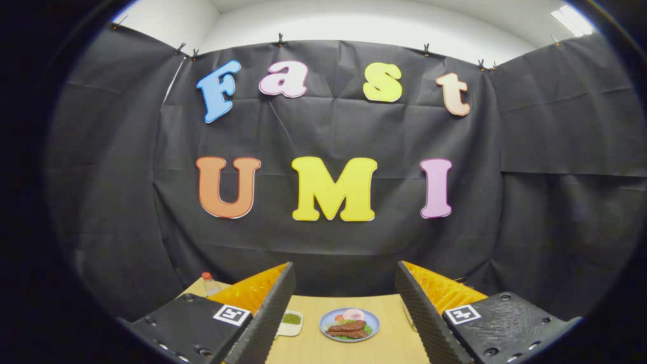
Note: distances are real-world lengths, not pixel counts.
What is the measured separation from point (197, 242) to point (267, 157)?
1.915 feet

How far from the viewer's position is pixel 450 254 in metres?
0.826

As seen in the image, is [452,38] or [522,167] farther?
[452,38]

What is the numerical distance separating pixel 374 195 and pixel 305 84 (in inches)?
25.90

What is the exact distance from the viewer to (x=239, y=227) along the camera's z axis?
81.7 centimetres

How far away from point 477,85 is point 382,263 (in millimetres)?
1243

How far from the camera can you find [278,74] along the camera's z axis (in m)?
0.834

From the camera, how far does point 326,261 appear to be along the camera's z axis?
0.816 meters

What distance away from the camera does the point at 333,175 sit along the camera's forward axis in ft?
2.751

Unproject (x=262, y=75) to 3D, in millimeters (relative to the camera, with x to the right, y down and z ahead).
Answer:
(-315, -579, 835)

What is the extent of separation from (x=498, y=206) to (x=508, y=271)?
1.422ft

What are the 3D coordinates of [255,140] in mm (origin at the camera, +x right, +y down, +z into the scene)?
(-298, -204, 840)

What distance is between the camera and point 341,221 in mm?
830

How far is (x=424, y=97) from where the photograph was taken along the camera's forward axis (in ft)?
2.749

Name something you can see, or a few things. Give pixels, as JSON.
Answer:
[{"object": "table", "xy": [311, 349]}]

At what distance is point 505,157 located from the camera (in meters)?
0.753
